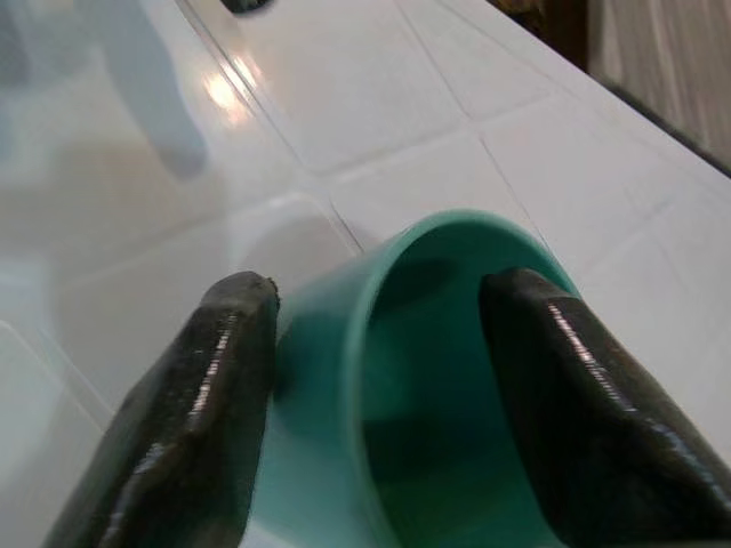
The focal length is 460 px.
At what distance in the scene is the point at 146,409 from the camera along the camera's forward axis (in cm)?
5.9

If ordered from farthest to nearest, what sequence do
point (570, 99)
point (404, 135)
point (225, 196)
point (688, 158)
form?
point (688, 158), point (570, 99), point (404, 135), point (225, 196)

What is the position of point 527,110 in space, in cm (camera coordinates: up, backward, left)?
(9.0, -26.1, -9.2)

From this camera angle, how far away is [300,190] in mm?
186

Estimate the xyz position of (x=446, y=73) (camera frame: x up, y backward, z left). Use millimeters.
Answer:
(100, -237, -42)

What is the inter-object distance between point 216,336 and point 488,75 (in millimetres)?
234

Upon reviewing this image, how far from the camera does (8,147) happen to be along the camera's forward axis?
0.475 ft

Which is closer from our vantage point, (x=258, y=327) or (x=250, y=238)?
(x=258, y=327)

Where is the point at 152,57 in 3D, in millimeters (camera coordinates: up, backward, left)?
(78, -170, 79)

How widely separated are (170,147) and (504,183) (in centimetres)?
16.0

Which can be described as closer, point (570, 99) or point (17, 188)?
point (17, 188)

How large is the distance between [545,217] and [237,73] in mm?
170

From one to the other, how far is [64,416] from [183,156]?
9.4 centimetres

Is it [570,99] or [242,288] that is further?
[570,99]

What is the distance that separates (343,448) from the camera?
0.244 feet

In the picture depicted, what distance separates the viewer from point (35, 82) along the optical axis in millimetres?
151

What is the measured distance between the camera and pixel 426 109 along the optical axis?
22.6 cm

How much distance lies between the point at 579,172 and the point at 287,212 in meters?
0.185

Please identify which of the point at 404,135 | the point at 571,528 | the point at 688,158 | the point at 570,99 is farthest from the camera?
the point at 688,158

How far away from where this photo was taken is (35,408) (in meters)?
0.135

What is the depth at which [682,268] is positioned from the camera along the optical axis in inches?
11.88

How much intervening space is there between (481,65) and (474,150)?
0.177 feet

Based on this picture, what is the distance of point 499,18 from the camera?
26.7 centimetres
